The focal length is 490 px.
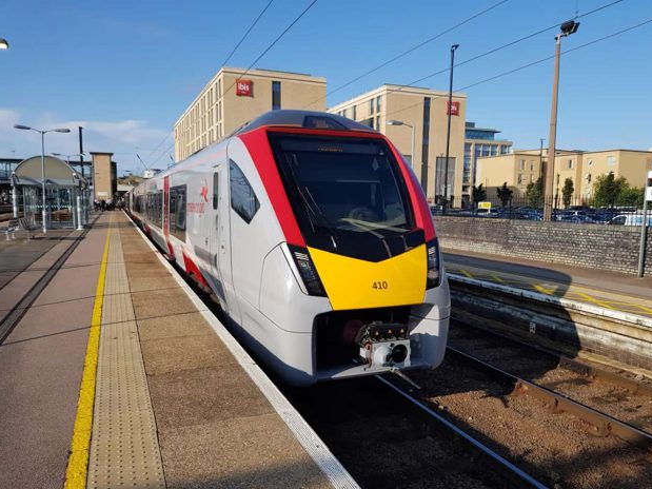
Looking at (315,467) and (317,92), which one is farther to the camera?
(317,92)

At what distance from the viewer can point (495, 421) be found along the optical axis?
5315 mm

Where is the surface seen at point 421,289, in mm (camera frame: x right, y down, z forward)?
(951, 443, 4819)

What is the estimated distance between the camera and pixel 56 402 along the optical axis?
4433 mm

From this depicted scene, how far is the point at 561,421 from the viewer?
5.35 m

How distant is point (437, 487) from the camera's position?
405cm

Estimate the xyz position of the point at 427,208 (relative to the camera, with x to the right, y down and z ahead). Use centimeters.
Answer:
(114, -41, 546)

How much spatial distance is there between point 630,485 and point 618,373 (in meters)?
3.15

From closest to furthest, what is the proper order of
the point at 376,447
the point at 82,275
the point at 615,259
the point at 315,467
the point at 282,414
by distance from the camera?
the point at 315,467 < the point at 282,414 < the point at 376,447 < the point at 82,275 < the point at 615,259

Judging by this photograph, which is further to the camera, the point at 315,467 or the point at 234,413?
the point at 234,413

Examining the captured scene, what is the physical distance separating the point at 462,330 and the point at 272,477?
6.76m

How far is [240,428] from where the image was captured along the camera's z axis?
12.4 ft

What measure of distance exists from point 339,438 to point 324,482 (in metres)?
1.96

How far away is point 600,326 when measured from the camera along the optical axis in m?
7.53

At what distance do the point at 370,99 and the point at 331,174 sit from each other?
235 feet

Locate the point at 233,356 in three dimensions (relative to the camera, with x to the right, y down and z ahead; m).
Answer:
(-1.04, 1.26, 5.45)

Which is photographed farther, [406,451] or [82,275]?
[82,275]

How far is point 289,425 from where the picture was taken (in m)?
3.76

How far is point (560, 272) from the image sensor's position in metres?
14.7

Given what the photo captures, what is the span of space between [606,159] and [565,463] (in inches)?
3150

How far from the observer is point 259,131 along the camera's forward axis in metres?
5.52

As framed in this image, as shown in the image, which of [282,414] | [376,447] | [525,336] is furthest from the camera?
[525,336]

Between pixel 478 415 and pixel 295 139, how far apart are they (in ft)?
12.2
